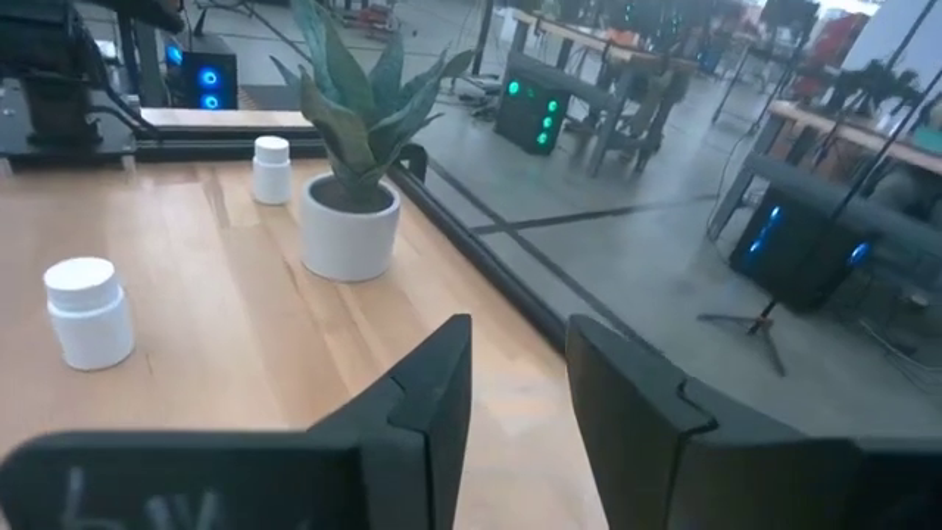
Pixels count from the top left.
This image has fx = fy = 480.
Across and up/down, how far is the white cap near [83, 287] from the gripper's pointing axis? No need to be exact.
left: 25 centimetres, down: 6 centimetres

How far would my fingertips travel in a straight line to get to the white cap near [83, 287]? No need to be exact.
31 centimetres

